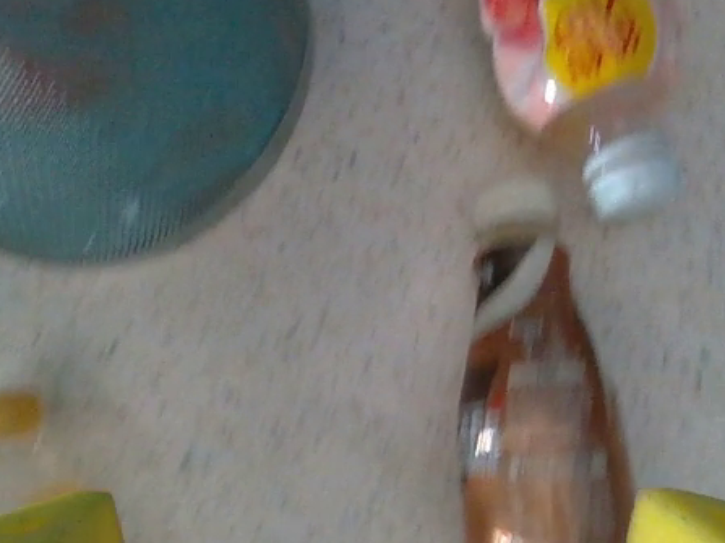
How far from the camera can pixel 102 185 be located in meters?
0.233

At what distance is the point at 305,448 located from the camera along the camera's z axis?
27.0 centimetres

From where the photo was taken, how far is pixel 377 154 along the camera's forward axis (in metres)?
0.291

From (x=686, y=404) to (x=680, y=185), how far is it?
9.1 cm

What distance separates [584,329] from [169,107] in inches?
6.46

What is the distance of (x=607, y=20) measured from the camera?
8.48 inches

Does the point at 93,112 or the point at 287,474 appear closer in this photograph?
the point at 93,112

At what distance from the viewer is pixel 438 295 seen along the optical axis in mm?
274

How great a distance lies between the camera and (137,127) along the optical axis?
0.215m

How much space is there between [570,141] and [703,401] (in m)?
0.115

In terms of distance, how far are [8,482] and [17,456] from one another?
0.038ft

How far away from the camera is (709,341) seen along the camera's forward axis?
0.252 m

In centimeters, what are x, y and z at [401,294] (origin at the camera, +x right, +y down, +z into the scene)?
(1.7, 1.0, 27.6)

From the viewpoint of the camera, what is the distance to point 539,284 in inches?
9.03

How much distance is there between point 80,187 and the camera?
228mm

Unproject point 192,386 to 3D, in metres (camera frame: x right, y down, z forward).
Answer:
(-0.076, 0.052, 0.284)

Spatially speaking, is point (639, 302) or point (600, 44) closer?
point (600, 44)

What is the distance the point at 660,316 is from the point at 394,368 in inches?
4.36

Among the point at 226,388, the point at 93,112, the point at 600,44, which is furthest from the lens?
the point at 226,388

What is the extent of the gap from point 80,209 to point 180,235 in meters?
0.054

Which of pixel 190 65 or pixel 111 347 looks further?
pixel 111 347

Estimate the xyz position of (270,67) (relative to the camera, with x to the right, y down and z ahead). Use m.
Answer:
(-0.037, -0.083, 0.259)

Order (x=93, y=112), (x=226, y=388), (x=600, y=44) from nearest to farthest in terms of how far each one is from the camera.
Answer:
(x=93, y=112)
(x=600, y=44)
(x=226, y=388)
